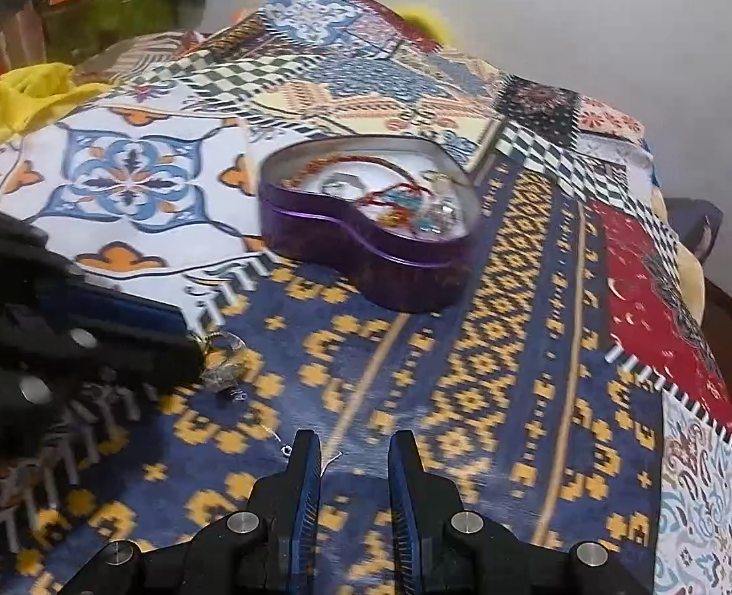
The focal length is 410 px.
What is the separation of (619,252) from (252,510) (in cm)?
24.6

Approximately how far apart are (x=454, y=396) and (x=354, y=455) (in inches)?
1.60

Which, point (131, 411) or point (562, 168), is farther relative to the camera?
point (562, 168)

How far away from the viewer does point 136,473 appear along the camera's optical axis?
0.329ft

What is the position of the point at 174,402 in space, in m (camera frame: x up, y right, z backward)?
(-0.034, -0.063, -0.122)

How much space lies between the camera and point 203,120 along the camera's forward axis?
250mm

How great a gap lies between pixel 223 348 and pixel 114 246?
0.080m

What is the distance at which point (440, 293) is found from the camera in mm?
161

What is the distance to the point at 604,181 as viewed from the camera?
1.146 feet

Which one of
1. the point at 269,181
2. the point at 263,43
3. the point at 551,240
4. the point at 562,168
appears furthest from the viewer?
the point at 263,43

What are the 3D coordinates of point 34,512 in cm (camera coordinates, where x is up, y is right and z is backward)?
(-6.0, -9.9, -7.9)

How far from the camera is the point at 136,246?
0.170 metres

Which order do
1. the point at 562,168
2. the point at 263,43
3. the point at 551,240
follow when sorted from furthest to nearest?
the point at 263,43 → the point at 562,168 → the point at 551,240

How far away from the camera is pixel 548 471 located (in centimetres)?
11.6

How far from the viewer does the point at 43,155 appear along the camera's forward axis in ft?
0.571

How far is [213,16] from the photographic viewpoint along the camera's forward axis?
1.358 m

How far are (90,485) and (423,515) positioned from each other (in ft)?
0.317

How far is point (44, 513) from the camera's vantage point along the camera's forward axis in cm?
8.0

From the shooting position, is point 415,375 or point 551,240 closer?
point 415,375

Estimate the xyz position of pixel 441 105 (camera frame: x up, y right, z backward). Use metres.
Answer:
(0.156, 0.061, -0.303)

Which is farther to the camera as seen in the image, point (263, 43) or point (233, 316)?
point (263, 43)

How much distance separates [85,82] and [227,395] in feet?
3.583

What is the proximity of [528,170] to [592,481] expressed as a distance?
237 mm
